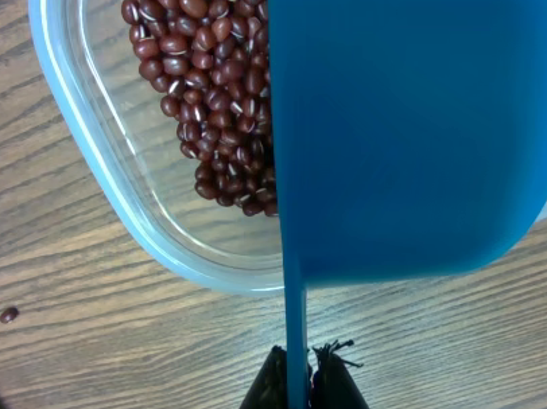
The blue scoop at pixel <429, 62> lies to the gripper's right.
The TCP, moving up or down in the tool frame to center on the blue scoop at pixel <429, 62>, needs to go 2.4 inches up.
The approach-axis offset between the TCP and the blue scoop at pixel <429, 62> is 1.8 inches.
